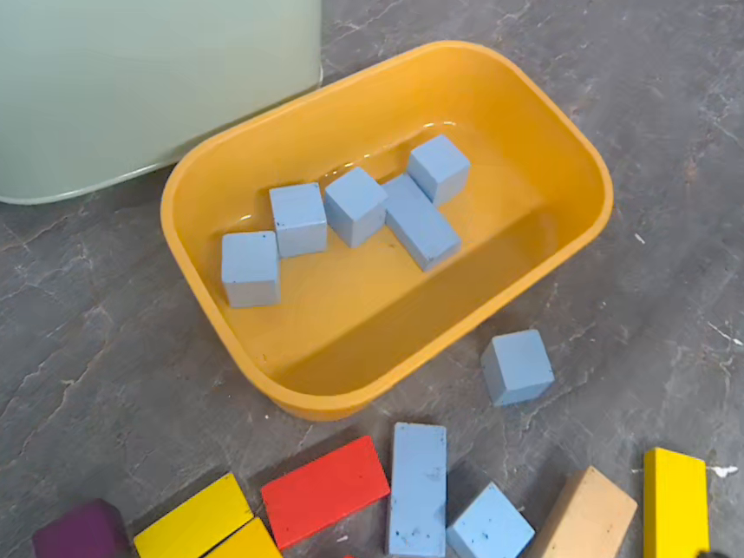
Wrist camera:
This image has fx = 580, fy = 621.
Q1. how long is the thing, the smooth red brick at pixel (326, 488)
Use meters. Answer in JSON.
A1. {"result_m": 0.060}

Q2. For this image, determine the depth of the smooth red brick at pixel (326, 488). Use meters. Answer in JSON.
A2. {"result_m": 0.292}

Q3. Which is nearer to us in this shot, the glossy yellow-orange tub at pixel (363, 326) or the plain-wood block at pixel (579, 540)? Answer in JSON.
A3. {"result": "plain-wood block"}

